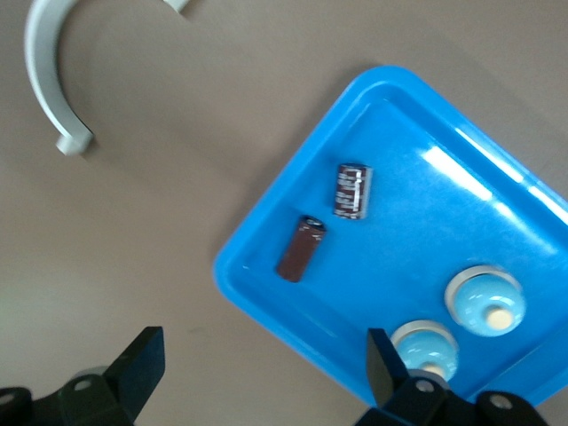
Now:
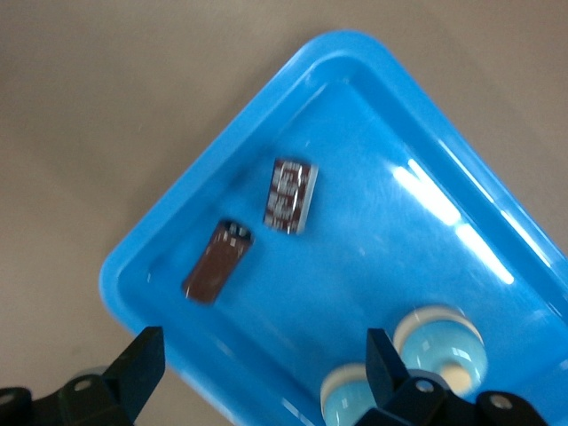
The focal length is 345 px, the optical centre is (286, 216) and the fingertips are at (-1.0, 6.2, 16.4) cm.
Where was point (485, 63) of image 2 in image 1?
[494, 69]
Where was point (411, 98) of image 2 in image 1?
[438, 107]
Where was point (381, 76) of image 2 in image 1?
[413, 95]
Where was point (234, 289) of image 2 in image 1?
[314, 268]
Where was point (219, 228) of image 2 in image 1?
[299, 222]
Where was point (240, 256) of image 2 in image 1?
[317, 241]
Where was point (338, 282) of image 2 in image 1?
[396, 254]
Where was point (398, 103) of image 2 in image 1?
[428, 113]
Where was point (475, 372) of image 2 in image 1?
[514, 313]
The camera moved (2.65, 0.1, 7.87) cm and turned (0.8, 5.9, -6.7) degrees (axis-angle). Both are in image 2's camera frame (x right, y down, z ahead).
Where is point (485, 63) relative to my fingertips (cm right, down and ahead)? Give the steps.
In image 1: (494, 69)
Lens distortion: small
Corrected for the turn = (494, 69) rotated by (-0.8, -5.9, 6.7) degrees = (462, 104)
Shift in y = 104 − 63 = 41 px
Pixels from centre = 104 − 216 = -112 px
Depth = (focal length × move down − pixels from centre × move ahead) / shift = (345 × 0.1 − (-112) × 7.87) / 41 = (34.5 − (-881.44)) / 41 = 915.94 / 41 = 22.3 cm
Right of the camera ≈ 13.0 cm
Down from the camera ≈ -10.0 cm
Offset = (right, down, depth) − fingertips = (13.0, -10.0, 22.3) − (-1.0, 6.2, 16.4) = (14.0, -16.2, 5.9) cm
Would the fingertips close on that exact spot? no
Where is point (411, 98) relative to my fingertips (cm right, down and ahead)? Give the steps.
In image 1: (438, 107)
Lens distortion: small
Corrected for the turn = (438, 107) rotated by (-0.8, -5.9, 6.7) degrees = (408, 132)
Shift in y = 132 − 98 = 34 px
Pixels from centre = 132 − 216 = -84 px
Depth = (focal length × move down − pixels from centre × move ahead) / shift = (345 × 0.1 − (-84) × 7.87) / 34 = (34.5 − (-661.08)) / 34 = 695.58 / 34 = 20.5 cm
Right of the camera = (x − centre x) × depth / focal length = (411 − 286) × 20.5 / 345 = 7.4 cm
Down from the camera = (y − centre y) × depth / focal length = (98 − 216) × 20.5 / 345 = -7.0 cm
Offset = (right, down, depth) − fingertips = (7.4, -7.0, 20.5) − (-1.0, 6.2, 16.4) = (8.4, -13.2, 4.1) cm
Would the fingertips close on that exact spot? no
